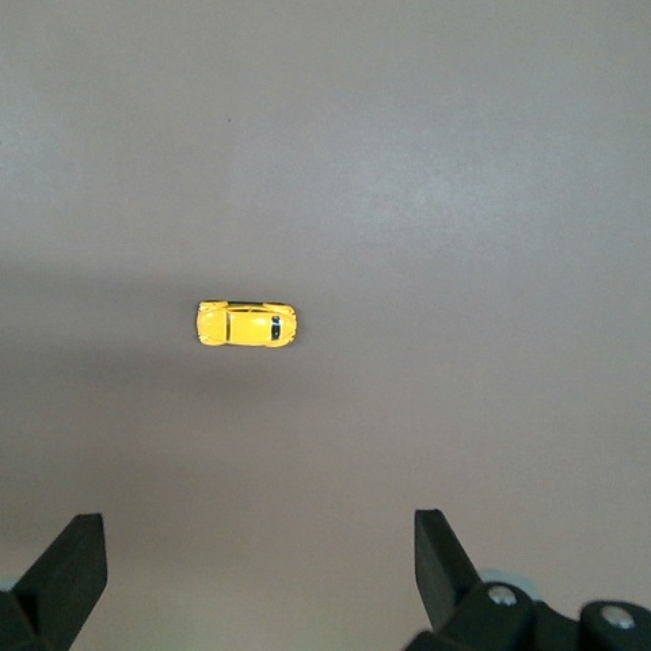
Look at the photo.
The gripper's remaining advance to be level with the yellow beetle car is 375 millimeters.
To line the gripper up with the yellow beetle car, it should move 57 millimeters left and 22 millimeters up.
